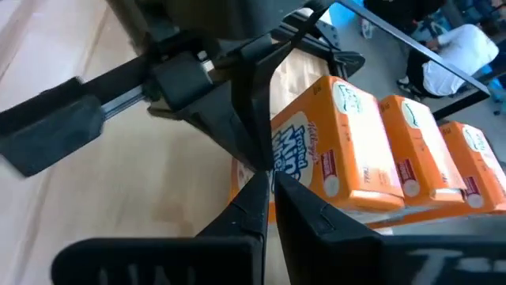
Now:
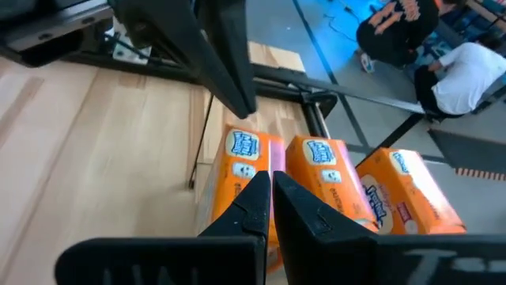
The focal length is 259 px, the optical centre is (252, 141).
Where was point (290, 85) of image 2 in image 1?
[321, 39]
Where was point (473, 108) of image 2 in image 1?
[454, 91]
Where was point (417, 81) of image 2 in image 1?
[411, 56]
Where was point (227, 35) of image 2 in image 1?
moved
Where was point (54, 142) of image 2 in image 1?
[75, 60]
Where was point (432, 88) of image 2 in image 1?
[423, 65]
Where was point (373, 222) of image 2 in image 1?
[463, 194]
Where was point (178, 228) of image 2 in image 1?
[214, 173]
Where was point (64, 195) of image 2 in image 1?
hidden
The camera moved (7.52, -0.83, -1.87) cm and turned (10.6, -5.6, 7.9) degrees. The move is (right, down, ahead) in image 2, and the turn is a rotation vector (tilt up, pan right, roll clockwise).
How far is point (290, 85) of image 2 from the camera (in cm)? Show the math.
In image 1: (321, 39)
Lens distortion: small
Without the rotation = (321, 39) rotated by (-10.6, 5.6, -7.9) degrees = (333, 79)
Parallax in x = 333 − 290 = 43 px
Pixels from centre = 333 − 252 = 81 px
Depth = (focal length × move right − pixels from centre × move ahead) ÷ parallax = (259 × 7.52 − 81 × (-1.87)) ÷ 43 = (1947.68 − (-151.47)) ÷ 43 = 2099.15 ÷ 43 = 48.8 cm
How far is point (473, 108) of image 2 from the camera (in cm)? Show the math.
In image 1: (454, 91)
Lens distortion: small
Without the rotation = (454, 91) rotated by (-10.6, 5.6, -7.9) degrees = (485, 107)
Parallax in x = 485 − 473 = 12 px
Pixels from centre = 485 − 252 = 233 px
Depth = (focal length × move right − pixels from centre × move ahead) ÷ parallax = (259 × 7.52 − 233 × (-1.87)) ÷ 12 = (1947.68 − (-435.71)) ÷ 12 = 2383.39 ÷ 12 = 198.6 cm
